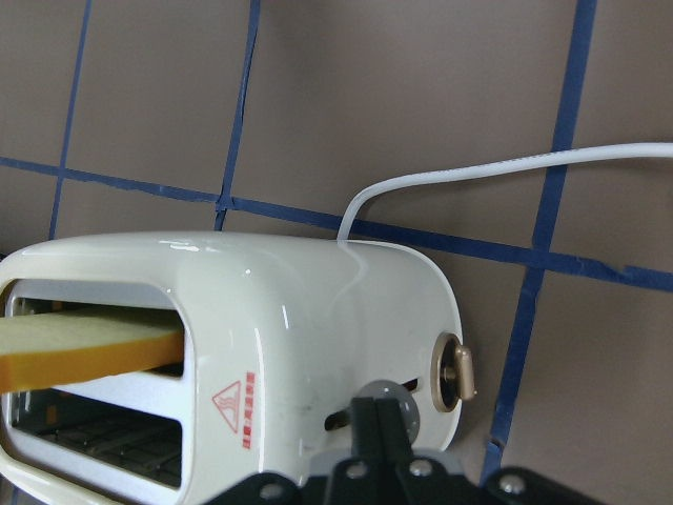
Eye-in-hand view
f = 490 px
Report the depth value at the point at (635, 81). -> Its depth is about 0.245 meters.
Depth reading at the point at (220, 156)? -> 0.395 meters, roughly.
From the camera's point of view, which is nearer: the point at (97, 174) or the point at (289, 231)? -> The point at (289, 231).
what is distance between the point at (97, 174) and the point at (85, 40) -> My estimate is 0.148 meters.
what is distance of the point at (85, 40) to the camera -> About 0.506 meters from the camera.
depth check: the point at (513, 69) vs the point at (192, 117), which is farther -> The point at (192, 117) is the farther one.
